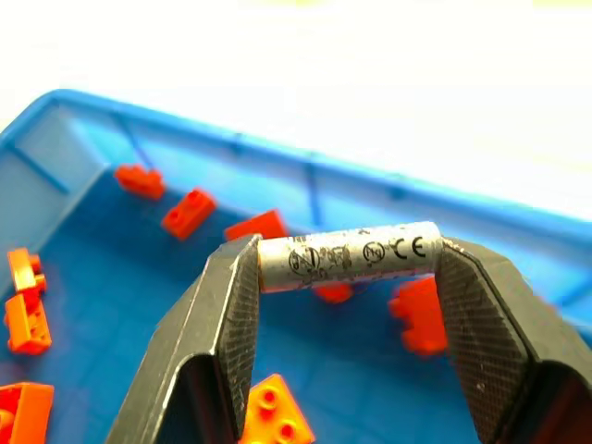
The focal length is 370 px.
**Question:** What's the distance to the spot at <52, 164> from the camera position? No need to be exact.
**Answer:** approx. 0.23 m

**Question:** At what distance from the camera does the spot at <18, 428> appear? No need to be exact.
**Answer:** approx. 0.16 m

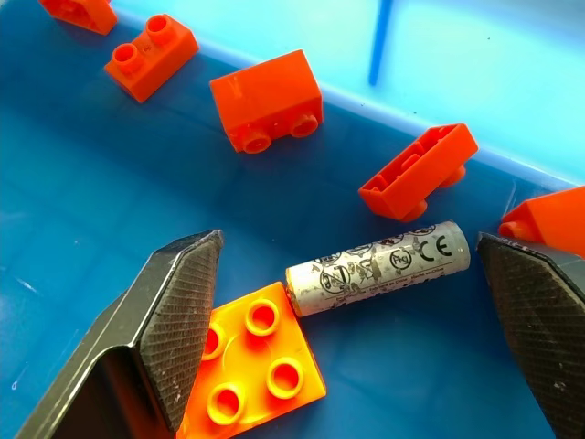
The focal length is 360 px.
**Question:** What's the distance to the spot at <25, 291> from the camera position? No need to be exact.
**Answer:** approx. 0.11 m

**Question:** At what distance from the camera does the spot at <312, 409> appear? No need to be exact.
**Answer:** approx. 0.10 m

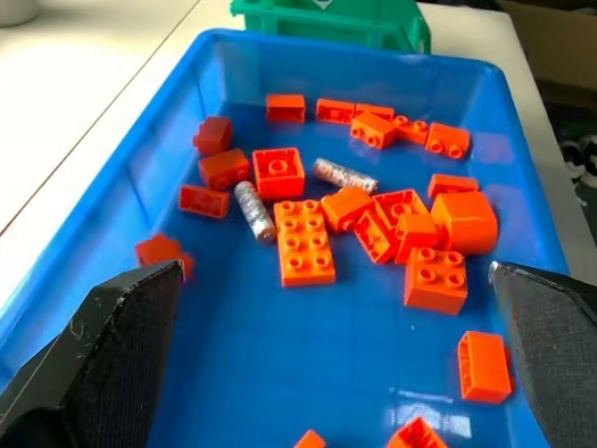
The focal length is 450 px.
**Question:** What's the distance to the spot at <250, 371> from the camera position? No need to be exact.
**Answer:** approx. 0.21 m

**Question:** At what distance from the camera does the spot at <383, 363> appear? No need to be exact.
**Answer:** approx. 0.22 m

